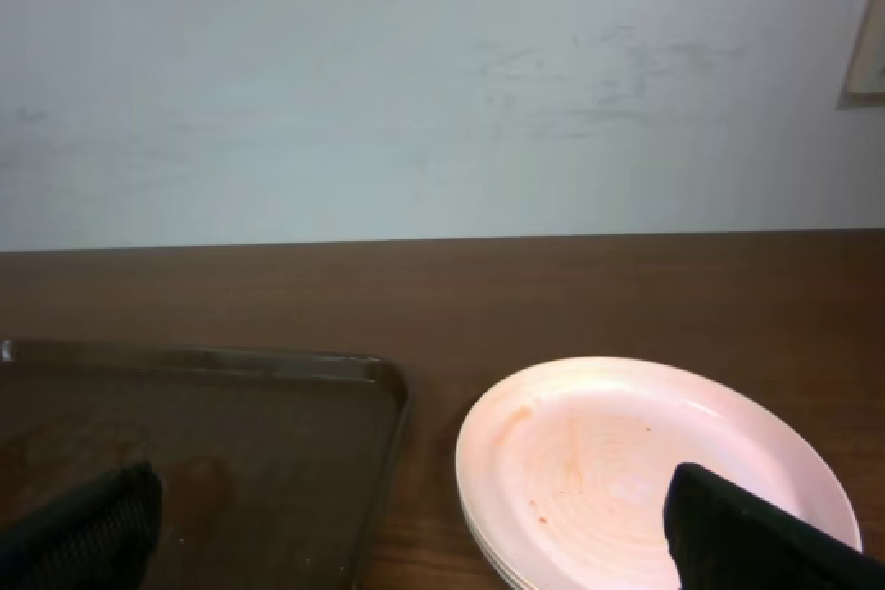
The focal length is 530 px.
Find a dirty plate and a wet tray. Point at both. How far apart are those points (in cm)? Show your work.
Dirty plate: at (580, 433), depth ≈ 31.9 cm
Wet tray: at (263, 428), depth ≈ 36.4 cm
Offset across the image ≈ 20.4 cm
Depth offset = 36.4 − 31.9 = 4.5 cm
Total distance = √(offset across the image² + depth offset²) = √(20.4² + 4.5²) = 20.9 cm
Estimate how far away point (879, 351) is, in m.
0.38
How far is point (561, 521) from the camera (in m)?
0.27
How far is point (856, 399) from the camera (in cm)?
34.2
